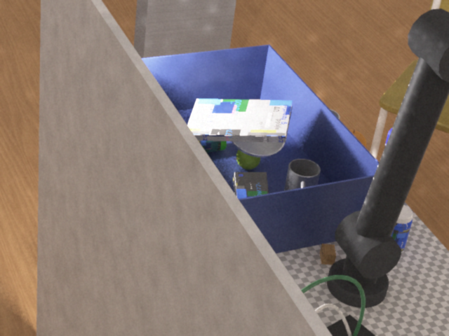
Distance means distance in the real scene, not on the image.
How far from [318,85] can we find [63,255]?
7.313 ft

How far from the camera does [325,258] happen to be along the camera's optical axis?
2.151 metres

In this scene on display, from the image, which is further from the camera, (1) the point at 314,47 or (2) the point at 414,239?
(1) the point at 314,47

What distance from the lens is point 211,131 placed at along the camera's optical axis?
229.5 cm

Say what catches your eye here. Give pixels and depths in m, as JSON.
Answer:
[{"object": "book", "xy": [240, 120], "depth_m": 2.326}]

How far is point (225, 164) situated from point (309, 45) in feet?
8.187

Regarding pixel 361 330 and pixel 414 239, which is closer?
pixel 361 330

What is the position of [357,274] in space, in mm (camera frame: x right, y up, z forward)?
(273, -219, 2040)

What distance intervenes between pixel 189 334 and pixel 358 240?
0.452m

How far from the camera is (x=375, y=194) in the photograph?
1.947m

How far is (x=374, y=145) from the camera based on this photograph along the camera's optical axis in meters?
3.626

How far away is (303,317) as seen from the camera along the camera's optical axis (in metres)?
1.302

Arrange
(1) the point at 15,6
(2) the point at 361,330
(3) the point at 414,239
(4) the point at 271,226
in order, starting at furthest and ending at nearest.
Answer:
(1) the point at 15,6, (3) the point at 414,239, (4) the point at 271,226, (2) the point at 361,330

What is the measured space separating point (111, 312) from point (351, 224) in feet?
1.853

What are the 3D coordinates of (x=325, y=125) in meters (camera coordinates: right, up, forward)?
(0.243, 0.102, 2.394)

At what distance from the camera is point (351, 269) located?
6.704 feet

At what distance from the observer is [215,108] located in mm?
2380

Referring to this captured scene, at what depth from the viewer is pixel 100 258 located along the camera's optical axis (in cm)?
219.5
